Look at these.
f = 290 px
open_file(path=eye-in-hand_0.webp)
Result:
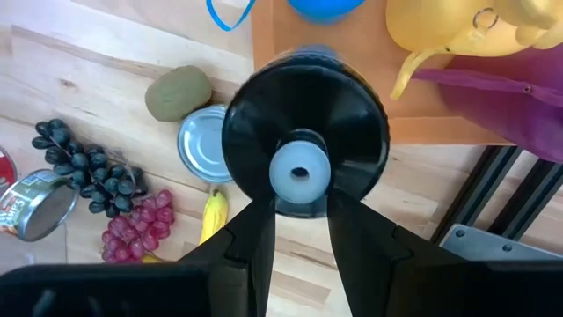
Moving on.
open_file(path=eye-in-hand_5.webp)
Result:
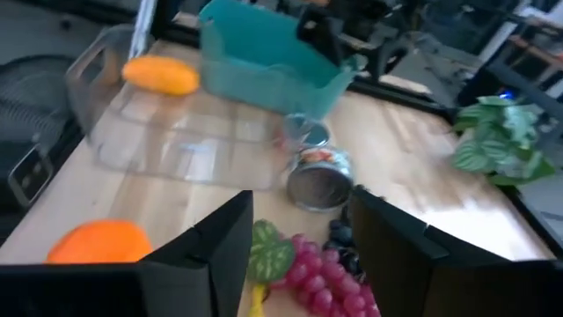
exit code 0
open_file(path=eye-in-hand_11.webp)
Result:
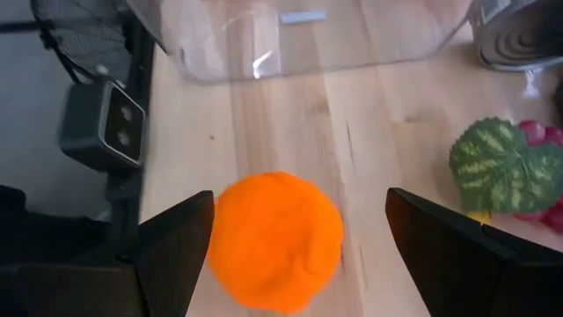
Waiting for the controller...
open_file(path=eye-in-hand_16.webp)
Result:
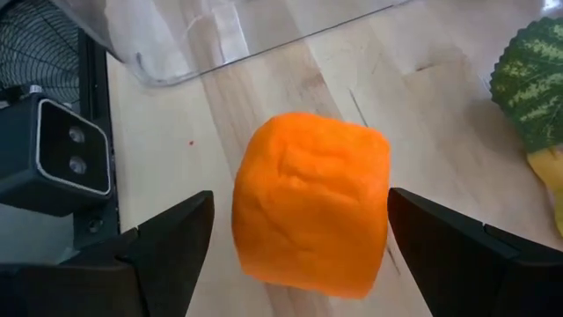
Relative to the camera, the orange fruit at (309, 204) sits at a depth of 9.9 cm.
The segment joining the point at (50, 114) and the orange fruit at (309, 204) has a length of 12.9 cm.
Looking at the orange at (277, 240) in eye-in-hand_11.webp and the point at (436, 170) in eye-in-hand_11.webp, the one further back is the point at (436, 170) in eye-in-hand_11.webp.
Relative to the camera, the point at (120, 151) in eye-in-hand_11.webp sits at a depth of 17.8 cm.
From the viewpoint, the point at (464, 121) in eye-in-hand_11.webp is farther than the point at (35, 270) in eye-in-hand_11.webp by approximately 18.2 cm.
